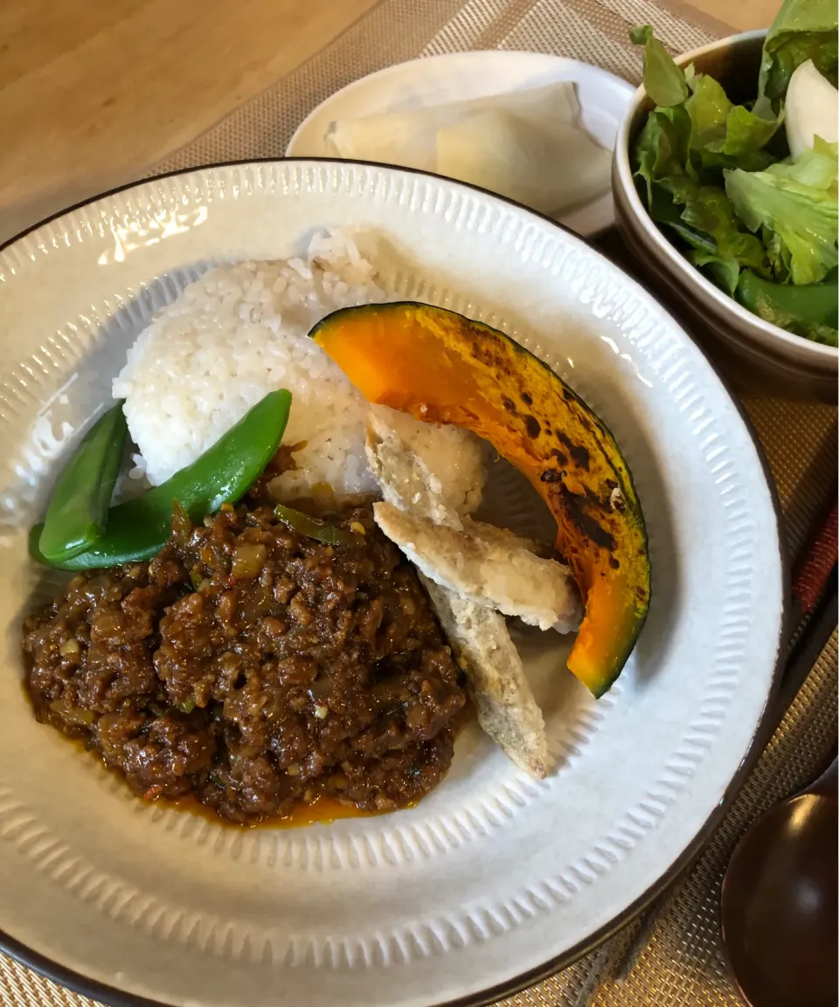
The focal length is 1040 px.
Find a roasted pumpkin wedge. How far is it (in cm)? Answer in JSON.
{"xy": [526, 438], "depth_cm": 27.1}
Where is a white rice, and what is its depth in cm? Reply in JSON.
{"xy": [250, 363], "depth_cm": 29.7}
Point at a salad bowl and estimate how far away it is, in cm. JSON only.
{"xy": [688, 284], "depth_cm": 27.5}
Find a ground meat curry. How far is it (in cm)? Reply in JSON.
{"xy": [253, 669], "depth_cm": 25.9}
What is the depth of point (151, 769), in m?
0.254
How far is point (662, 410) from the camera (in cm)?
27.7
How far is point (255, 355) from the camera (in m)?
0.298
